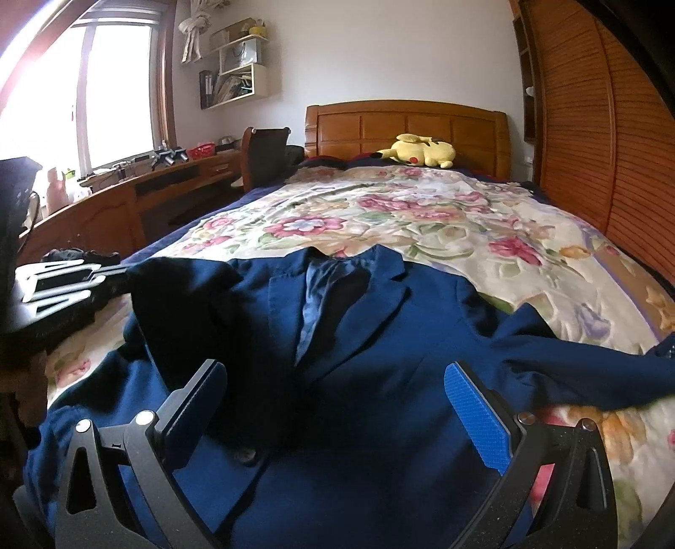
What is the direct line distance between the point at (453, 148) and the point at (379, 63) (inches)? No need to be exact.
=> 35 in
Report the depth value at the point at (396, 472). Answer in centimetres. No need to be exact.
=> 12 cm
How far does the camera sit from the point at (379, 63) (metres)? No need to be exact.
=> 1.36 m
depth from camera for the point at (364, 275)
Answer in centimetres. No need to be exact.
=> 32 cm
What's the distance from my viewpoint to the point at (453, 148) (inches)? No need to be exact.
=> 48 in
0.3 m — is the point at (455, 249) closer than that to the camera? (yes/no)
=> No
